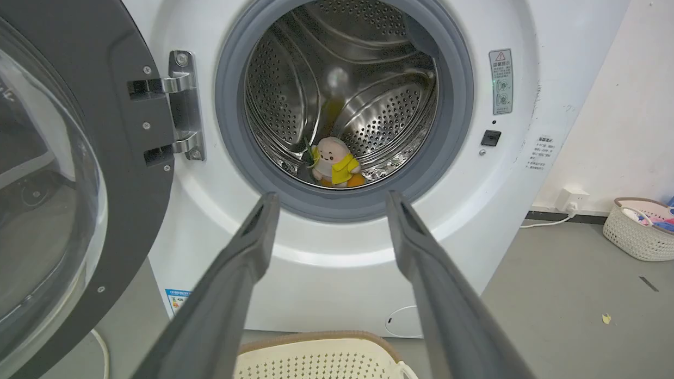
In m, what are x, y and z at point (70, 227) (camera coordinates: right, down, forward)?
(-0.243, 0.034, 0.235)

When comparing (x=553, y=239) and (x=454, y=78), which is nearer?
(x=454, y=78)

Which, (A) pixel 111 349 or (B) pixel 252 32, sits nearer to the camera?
(B) pixel 252 32

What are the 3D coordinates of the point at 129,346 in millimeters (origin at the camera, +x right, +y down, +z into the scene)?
(-417, 316, 524)

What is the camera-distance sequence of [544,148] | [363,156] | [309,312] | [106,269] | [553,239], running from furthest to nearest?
[553,239]
[363,156]
[309,312]
[544,148]
[106,269]

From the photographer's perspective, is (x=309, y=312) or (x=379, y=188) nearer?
(x=379, y=188)

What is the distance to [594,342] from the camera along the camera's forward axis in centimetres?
63.5

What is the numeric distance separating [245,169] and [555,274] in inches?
38.69

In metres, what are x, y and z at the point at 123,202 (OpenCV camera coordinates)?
(-0.233, 0.014, 0.286)

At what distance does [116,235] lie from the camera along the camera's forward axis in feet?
0.951

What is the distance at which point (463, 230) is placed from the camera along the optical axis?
42.3 cm

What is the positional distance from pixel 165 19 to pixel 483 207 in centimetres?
48.0

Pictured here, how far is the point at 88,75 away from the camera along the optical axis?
22.2cm

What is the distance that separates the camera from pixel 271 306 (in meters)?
0.514

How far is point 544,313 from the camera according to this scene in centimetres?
70.1

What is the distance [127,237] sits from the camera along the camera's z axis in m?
0.304

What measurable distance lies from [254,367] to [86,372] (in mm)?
342

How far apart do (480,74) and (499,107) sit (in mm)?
54

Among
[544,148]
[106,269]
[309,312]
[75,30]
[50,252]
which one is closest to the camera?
[75,30]

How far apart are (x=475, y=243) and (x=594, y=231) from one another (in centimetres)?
102.0

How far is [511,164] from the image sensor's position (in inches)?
14.52

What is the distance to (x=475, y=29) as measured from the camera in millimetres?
300

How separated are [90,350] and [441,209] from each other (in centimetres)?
71.7
